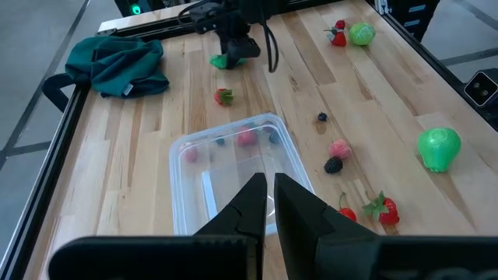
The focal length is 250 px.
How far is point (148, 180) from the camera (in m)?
0.426
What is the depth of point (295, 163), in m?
0.400
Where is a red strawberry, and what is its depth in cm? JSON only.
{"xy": [247, 136], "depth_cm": 45.0}
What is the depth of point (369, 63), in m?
0.531
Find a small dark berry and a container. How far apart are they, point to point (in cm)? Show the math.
Small dark berry: pixel (332, 167), depth ~ 37.6 cm
Container: pixel (219, 155), depth ~ 43.7 cm
Offset across the image ~ 17.8 cm
Depth offset = 43.7 - 37.6 = 6.1 cm
Straight-line distance = sqrt(offset across the image**2 + depth offset**2) = sqrt(17.8**2 + 6.1**2) = 18.8 cm
